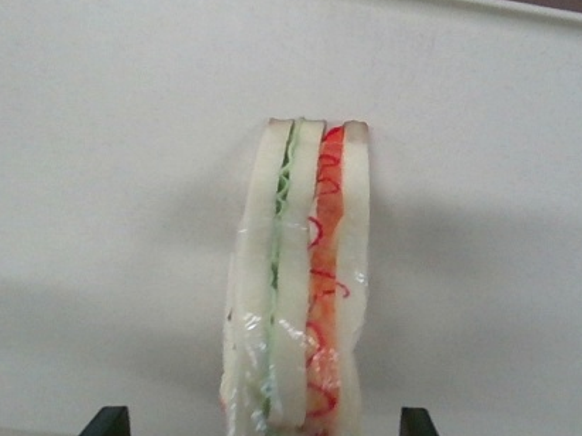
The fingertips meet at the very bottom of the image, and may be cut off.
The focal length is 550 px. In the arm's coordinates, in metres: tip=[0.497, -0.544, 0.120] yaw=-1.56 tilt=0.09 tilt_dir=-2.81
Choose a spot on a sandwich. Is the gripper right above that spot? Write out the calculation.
Sandwich: at (295, 297)
Going straight down, the gripper lands at: (271, 387)
Offset right in the image: about 0.009 m
Offset up in the image: about 0.027 m
Image right, in the arm's axes = (cos(yaw), sin(yaw)) = (cos(-1.56), sin(-1.56)) = (0.011, -1.000)
Image up, in the arm's axes = (-sin(yaw), cos(yaw)) = (1.000, 0.011)
Move = offset right * image right + offset up * image up = 0.009 * (0.011, -1.000) + 0.027 * (1.000, 0.011) = (0.027, -0.009) m
New position = tip + move = (0.497, -0.544) + (0.027, -0.009) = (0.524, -0.553) m
Distance to move = sqrt(0.027^2 + (-0.009)^2) = 0.028 m
Lined up (within 0.02 m)? 0.028 >= 0.02, so no
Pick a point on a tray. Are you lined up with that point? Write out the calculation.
Tray: at (67, 183)
Going straight down, the gripper lands at: (271, 387)
Offset right in the image: about -0.095 m
Offset up in the image: about 0.058 m
Image right, in the arm's axes = (cos(yaw), sin(yaw)) = (cos(-1.56), sin(-1.56)) = (0.011, -1.000)
Image up, in the arm's axes = (-sin(yaw), cos(yaw)) = (1.000, 0.011)
Move = offset right * image right + offset up * image up = -0.095 * (0.011, -1.000) + 0.058 * (1.000, 0.011) = (0.057, 0.096) m
New position = tip + move = (0.497, -0.544) + (0.057, 0.096) = (0.554, -0.448) m
Distance to move = sqrt(0.057^2 + 0.096^2) = 0.112 m
Lined up (within 0.02 m)? 0.112 >= 0.02, so no
